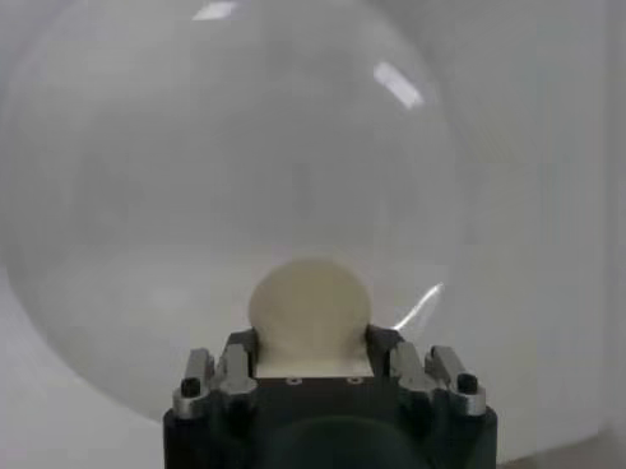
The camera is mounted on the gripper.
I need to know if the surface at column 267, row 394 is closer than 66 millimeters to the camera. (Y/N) N
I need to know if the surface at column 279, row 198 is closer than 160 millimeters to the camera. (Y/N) N
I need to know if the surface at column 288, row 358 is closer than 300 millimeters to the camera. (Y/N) Y
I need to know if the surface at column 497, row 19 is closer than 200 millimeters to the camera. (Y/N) N
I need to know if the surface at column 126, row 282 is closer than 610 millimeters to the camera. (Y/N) Y
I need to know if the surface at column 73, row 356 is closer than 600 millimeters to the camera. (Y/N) Y
